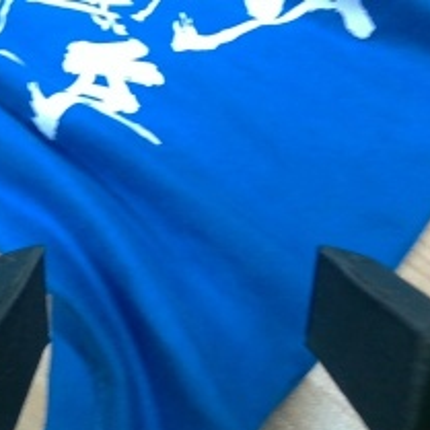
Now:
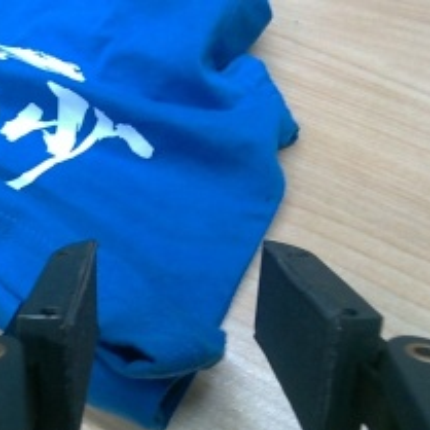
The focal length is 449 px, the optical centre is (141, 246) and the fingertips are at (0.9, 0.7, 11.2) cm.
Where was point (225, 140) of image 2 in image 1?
out of view
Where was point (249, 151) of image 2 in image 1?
out of view
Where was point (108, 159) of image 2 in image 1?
[313, 35]
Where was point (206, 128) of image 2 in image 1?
out of view
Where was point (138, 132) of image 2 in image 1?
[363, 6]
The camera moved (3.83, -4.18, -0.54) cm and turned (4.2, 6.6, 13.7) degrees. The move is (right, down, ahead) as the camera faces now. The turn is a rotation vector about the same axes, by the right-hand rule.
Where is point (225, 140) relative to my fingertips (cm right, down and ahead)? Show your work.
In image 1: out of view, so can't triangulate
Depth by eye ≈ 17.5 cm
Right of the camera = (x − centre x) × depth ÷ focal length = (225 − 141) × 17.5 ÷ 449 = 3.3 cm
Down from the camera = (y − centre y) × depth ÷ focal length = (140 − 246) × 17.5 ÷ 449 = -4.1 cm
From the fingertips = (right, down, depth) − fingertips = (3.3, -4.1, 17.5) − (0.9, 0.7, 11.2) = (2.4, -4.8, 6.3) cm
Would the fingertips close on that exact spot? no
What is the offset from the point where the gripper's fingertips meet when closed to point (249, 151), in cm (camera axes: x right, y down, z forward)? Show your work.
In image 1: out of view, so can't triangulate
Depth by eye ≈ 17.3 cm
Right of the camera = (x − centre x) × depth ÷ focal length = (249 − 141) × 17.3 ÷ 449 = 4.2 cm
Down from the camera = (y − centre y) × depth ÷ focal length = (151 − 246) × 17.3 ÷ 449 = -3.7 cm
From the fingertips = (right, down, depth) − fingertips = (4.2, -3.7, 17.3) − (0.9, 0.7, 11.2) = (3.3, -4.4, 6.1) cm
Would the fingertips close on that exact spot? no
